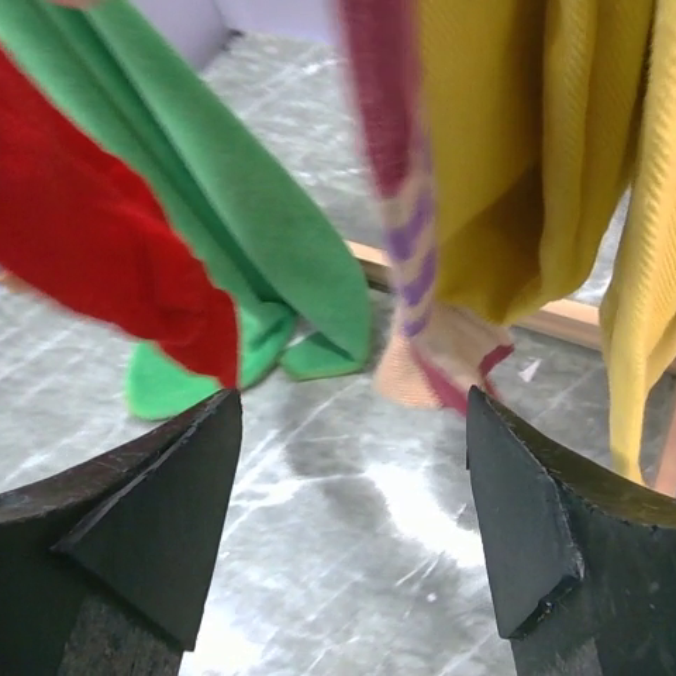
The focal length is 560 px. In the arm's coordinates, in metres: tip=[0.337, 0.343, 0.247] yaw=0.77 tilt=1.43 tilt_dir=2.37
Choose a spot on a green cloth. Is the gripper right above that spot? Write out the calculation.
Green cloth: pixel (269, 247)
Spot straight below the gripper: (453, 556)
Gap right in the picture ≈ -0.102 m
Gap up in the picture ≈ 0.191 m
Picture right, in the arm's axes = (cos(yaw), sin(yaw)) = (cos(0.77), sin(0.77)) = (0.718, 0.696)
Picture up, in the arm's axes = (-sin(yaw), cos(yaw)) = (-0.696, 0.718)
Move = gap right × picture right + gap up × picture up = -0.102 × (0.718, 0.696) + 0.191 × (-0.696, 0.718) = (-0.206, 0.066) m
Target = tip + move = (0.337, 0.343) + (-0.206, 0.066) = (0.131, 0.409) m
Distance to move = √((-0.206)² + 0.066²) = 0.216 m
Lined up (within 0.02 m)? 0.216 ≥ 0.02, so no
